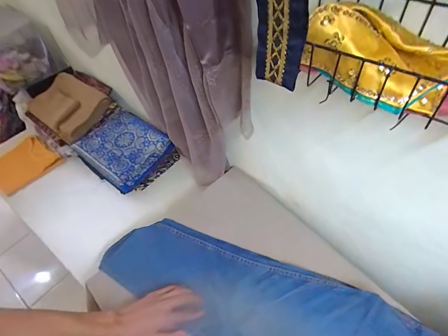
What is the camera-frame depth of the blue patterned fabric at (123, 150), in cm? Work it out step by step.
Opposite edges: (96, 175), (152, 125)
Physical span parallel to the image plane ≈ 26.2 cm
Span in pixels = √((152 - 96)² + (175 - 125)²) = 75 px
Focal length ≈ 270 px
Distance from the camera = focal length × physical span / span in pixels = 270 × 26.2 / 75 = 94.3 cm
